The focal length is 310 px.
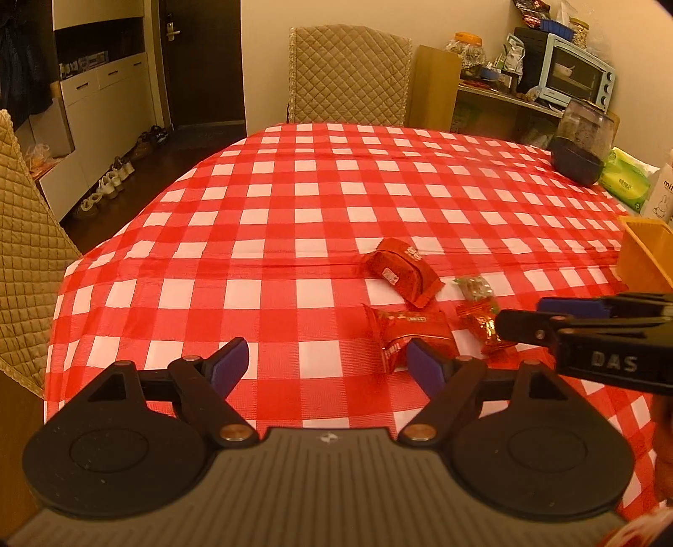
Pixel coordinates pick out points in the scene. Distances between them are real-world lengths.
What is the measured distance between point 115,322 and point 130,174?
7.679 ft

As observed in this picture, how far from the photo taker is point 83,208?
1545mm

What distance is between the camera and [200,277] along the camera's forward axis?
244 millimetres

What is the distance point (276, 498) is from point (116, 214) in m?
2.090

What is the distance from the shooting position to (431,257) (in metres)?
0.276

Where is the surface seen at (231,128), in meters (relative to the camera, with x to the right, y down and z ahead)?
(-0.890, -1.267, 2.610)

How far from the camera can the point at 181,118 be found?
2.614m

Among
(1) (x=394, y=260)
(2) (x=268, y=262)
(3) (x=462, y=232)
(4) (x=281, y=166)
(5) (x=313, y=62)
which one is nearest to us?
(1) (x=394, y=260)

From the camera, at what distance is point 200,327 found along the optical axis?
0.693ft

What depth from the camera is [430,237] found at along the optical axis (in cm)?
29.9

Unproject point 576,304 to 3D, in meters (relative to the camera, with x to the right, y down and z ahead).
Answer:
(0.164, 0.025, 0.159)

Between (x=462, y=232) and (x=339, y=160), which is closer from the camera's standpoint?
(x=462, y=232)

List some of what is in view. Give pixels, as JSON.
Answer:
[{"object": "red snack packet", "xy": [406, 333]}]

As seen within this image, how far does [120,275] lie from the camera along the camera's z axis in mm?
238

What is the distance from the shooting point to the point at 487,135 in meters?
1.277

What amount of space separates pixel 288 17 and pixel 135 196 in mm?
1475

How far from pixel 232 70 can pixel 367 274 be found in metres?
2.847

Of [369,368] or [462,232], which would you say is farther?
[462,232]
